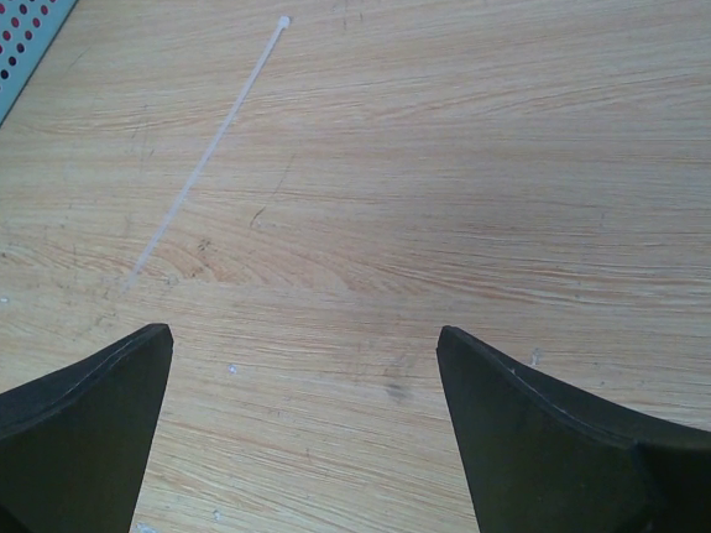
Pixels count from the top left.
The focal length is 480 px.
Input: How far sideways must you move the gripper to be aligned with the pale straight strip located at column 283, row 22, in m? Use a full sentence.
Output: Measured left/right from the fingertips, the pale straight strip located at column 283, row 22 sits 0.030 m to the left.
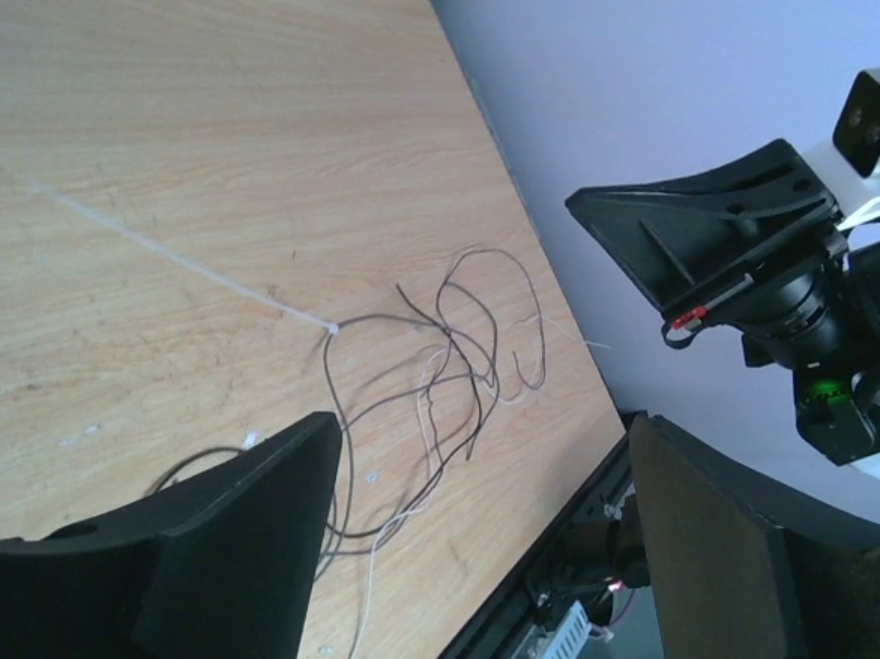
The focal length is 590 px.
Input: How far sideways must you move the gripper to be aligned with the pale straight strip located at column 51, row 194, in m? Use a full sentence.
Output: Measured left/right from the fingertips, the pale straight strip located at column 51, row 194 sits 0.285 m to the left.
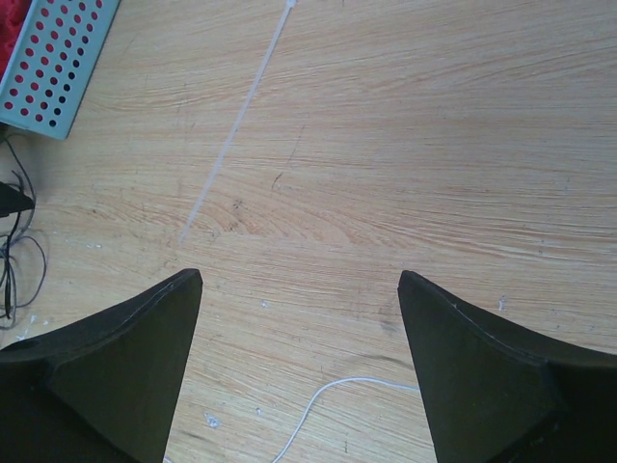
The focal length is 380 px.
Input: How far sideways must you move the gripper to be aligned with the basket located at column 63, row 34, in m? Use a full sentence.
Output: Measured left/right from the fingertips, the basket located at column 63, row 34 sits 0.274 m to the left.
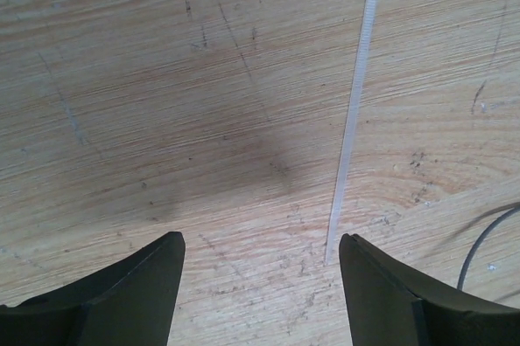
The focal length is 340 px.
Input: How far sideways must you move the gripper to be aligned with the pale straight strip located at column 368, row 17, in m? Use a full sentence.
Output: Measured left/right from the fingertips, the pale straight strip located at column 368, row 17 sits 0.055 m to the right.
